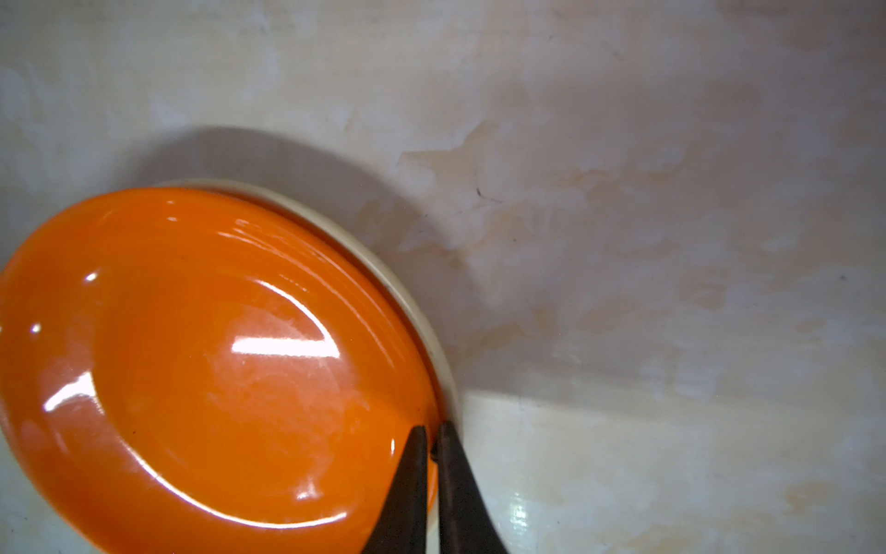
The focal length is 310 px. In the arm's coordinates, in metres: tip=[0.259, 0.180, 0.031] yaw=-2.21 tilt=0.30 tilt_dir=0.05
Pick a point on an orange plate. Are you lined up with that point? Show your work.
Orange plate: pixel (217, 389)
Going straight down, the gripper lands at: (433, 421)
Gap right in the picture ≈ -0.084 m
Gap up in the picture ≈ 0.000 m
Picture right, in the arm's axes = (cos(yaw), sin(yaw)) = (cos(-2.21), sin(-2.21)) = (-0.597, -0.803)
Picture up, in the arm's axes = (-sin(yaw), cos(yaw)) = (0.803, -0.597)
Move = gap right × picture right + gap up × picture up = -0.084 × (-0.597, -0.803) + 0.000 × (0.803, -0.597) = (0.050, 0.067) m
Goal = tip + move = (0.259, 0.180) + (0.050, 0.067) = (0.309, 0.247) m
Length of the move = √(0.050² + 0.067²) = 0.084 m
Lined up (within 0.02 m)? 0.084 ≥ 0.02, so no
